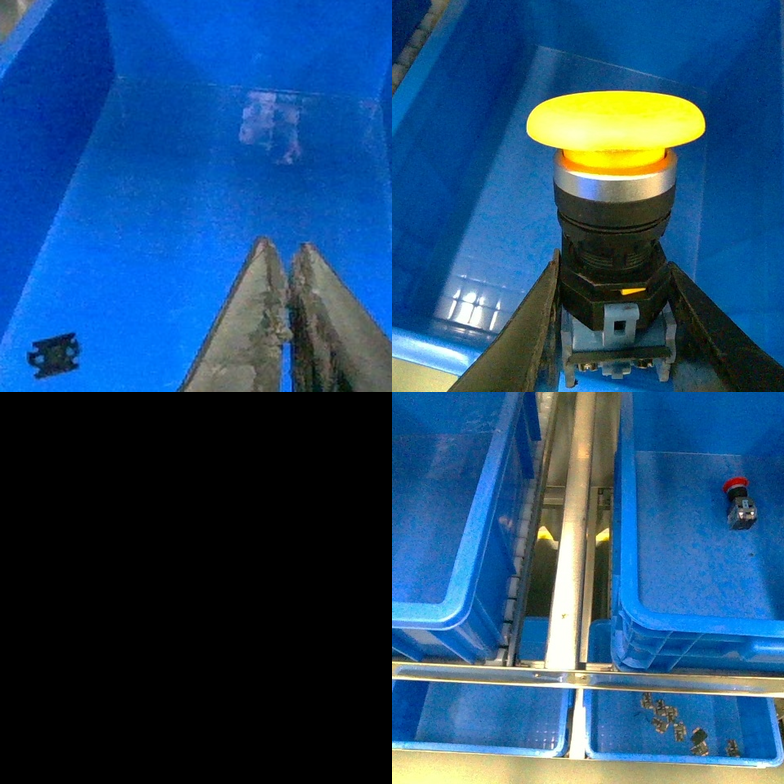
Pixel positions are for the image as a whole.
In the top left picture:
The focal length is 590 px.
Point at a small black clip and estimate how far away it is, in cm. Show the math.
Position in the image: (55, 354)
Edges: (27, 364), (80, 348)
Size in the image = √((80 - 27)² + (364 - 348)²) = 55 px
Physical size ≈ 3.8 cm
Depth = focal length × physical size / size in the image = 590 × 3.8 / 55 = 40.8 cm
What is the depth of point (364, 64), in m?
0.686
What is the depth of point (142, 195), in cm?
57.1
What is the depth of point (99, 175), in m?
0.588
